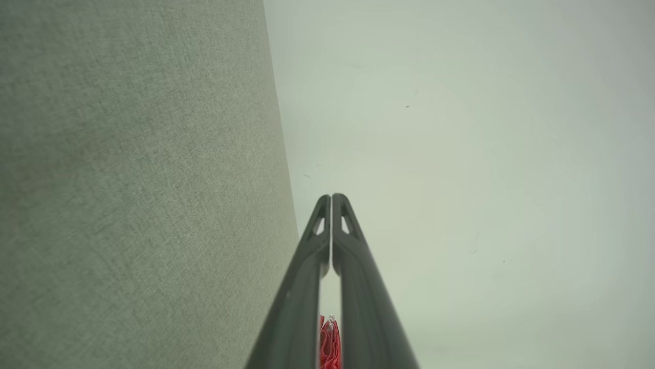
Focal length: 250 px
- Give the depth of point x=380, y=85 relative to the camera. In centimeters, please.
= 41.7
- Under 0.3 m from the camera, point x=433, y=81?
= No
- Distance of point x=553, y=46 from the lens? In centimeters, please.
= 35.4
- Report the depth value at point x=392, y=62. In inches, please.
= 15.7
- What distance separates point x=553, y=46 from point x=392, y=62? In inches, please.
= 9.5
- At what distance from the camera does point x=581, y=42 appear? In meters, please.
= 0.357
